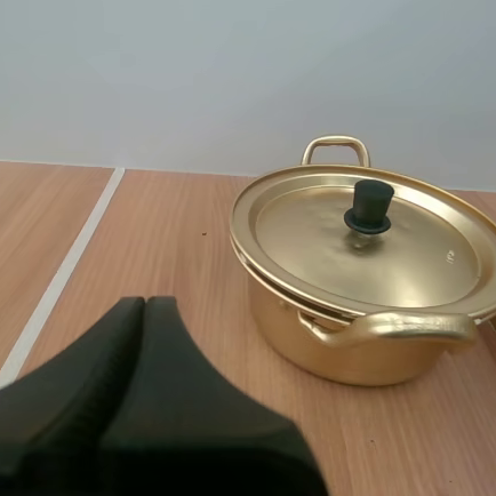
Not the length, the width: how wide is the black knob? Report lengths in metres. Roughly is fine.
0.02 m
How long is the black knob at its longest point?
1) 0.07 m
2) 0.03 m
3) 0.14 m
2
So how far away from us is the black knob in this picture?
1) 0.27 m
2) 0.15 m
1
